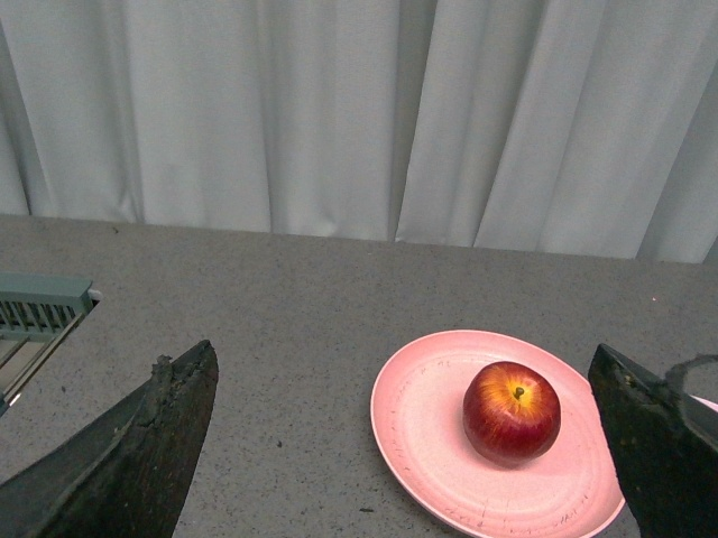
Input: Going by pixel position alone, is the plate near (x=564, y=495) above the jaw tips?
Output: no
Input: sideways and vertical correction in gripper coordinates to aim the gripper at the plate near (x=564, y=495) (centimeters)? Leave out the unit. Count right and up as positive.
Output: [+16.1, -27.4]
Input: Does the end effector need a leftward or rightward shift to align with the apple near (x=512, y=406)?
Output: right
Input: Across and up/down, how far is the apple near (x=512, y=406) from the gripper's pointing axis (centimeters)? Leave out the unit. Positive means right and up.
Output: [+11.4, -20.4]
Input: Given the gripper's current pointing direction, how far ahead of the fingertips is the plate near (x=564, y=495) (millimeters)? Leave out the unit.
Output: 148
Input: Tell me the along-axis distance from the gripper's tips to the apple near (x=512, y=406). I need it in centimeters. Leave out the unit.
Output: 18.0
